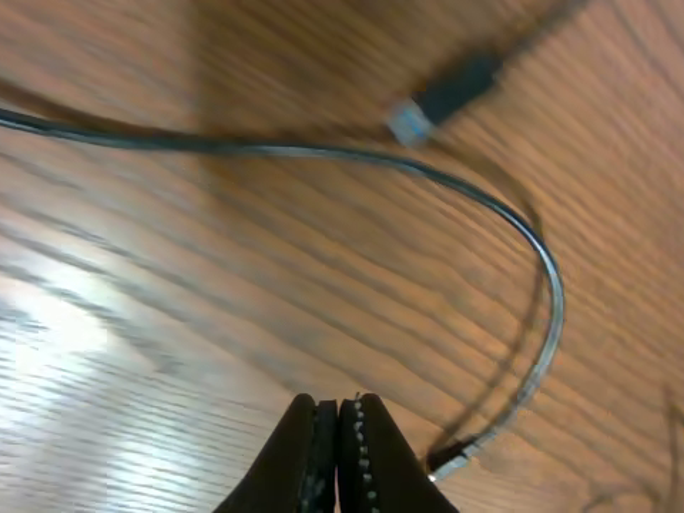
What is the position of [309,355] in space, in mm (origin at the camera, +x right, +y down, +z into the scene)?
(-13, 39, 183)

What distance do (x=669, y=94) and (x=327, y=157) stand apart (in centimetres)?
15.5

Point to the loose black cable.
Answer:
(305, 150)

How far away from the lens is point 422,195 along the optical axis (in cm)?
17.8

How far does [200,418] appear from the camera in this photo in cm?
17.7

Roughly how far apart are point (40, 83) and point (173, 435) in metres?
0.128

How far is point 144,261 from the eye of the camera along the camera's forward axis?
0.154m

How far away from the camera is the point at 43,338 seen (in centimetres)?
15.1

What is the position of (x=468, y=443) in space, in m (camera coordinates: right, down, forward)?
(0.061, 0.091, 0.223)

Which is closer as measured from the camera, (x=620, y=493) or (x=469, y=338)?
(x=469, y=338)

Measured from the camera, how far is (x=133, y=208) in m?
0.149

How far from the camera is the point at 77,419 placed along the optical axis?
0.534 ft

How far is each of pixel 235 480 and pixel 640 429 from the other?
8.84 inches

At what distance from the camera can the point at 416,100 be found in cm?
16.4

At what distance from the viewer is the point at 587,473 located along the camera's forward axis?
259 millimetres

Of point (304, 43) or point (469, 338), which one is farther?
point (469, 338)

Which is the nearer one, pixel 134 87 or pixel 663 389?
pixel 134 87

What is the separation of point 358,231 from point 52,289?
0.105m
